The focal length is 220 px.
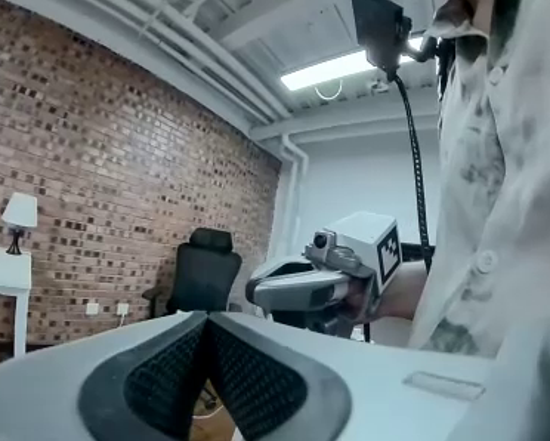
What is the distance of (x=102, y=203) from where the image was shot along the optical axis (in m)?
1.229

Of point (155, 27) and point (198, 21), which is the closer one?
point (155, 27)

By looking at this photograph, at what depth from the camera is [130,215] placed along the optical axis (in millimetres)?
1429

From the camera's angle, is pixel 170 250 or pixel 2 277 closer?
pixel 2 277

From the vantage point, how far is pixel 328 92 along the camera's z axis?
249.0 centimetres

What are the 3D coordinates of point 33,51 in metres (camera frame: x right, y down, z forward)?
(-1.431, -1.117, 0.628)

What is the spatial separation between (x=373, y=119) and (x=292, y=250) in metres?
1.648

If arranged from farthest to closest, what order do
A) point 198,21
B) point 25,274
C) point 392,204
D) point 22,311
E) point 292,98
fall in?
point 292,98
point 392,204
point 198,21
point 25,274
point 22,311

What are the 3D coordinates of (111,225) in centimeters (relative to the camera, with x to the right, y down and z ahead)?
(-114.9, 5.1, 130.3)

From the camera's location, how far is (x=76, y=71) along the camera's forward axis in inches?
36.10

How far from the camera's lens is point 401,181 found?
95.22 inches

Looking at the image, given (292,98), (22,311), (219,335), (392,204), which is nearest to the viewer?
(219,335)

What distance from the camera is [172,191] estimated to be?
1.740 m

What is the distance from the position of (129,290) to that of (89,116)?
1.375 metres

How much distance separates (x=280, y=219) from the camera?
3.168 metres

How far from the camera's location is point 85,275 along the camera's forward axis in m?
1.148

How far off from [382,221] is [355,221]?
3.4 centimetres

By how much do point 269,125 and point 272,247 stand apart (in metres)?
1.606

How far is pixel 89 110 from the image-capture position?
1.055 m

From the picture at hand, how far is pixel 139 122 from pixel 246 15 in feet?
3.900

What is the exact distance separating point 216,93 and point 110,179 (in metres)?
1.459

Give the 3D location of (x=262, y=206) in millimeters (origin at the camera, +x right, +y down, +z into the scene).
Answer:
(-159, -183, 2950)

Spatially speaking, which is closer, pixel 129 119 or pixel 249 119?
pixel 129 119
